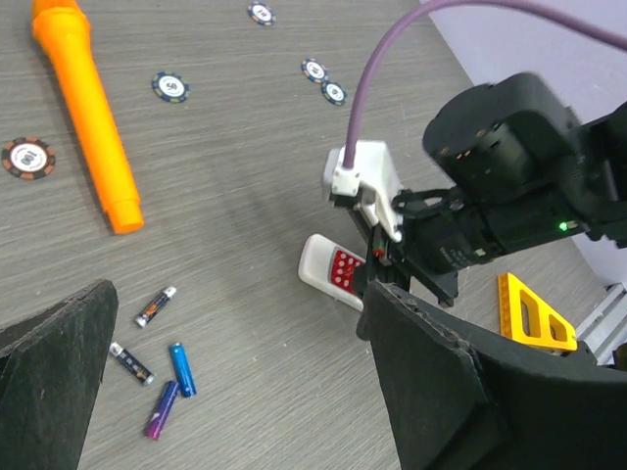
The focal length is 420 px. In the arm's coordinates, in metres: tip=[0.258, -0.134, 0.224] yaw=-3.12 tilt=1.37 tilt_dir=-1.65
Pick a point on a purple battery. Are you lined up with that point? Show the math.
Purple battery: pixel (169, 394)
Where the gripper would land if lowered straight down: (134, 375)
Offset right in the picture ≈ 0.029 m
Offset up in the picture ≈ -0.012 m
Picture right, in the arm's axes = (cos(yaw), sin(yaw)) = (cos(-3.12), sin(-3.12)) = (-1.000, -0.022)
Picture up, in the arm's axes = (-sin(yaw), cos(yaw)) = (0.022, -1.000)
Move = offset right × picture right + offset up × picture up = 0.029 × (-1.000, -0.022) + (-0.012) × (0.022, -1.000) = (-0.029, 0.011) m
Target = tip + move = (0.258, -0.134) + (-0.029, 0.011) = (0.229, -0.123) m
Distance to move = √((-0.029)² + 0.011²) = 0.031 m
Lined up (within 0.02 m)? 0.031 ≥ 0.02, so no
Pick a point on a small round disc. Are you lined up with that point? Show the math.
Small round disc: pixel (27, 156)
Where the gripper would land if lowered straight down: (134, 375)
Offset right in the picture ≈ -0.108 m
Offset up in the picture ≈ 0.169 m
Picture right, in the arm's axes = (cos(yaw), sin(yaw)) = (cos(-3.12), sin(-3.12)) = (-1.000, -0.022)
Picture up, in the arm's axes = (-sin(yaw), cos(yaw)) = (0.022, -1.000)
Move = offset right × picture right + offset up × picture up = -0.108 × (-1.000, -0.022) + 0.169 × (0.022, -1.000) = (0.112, -0.167) m
Target = tip + move = (0.258, -0.134) + (0.112, -0.167) = (0.370, -0.301) m
Distance to move = √(0.112² + (-0.167)²) = 0.201 m
Lined up (within 0.02 m)? 0.201 ≥ 0.02, so no
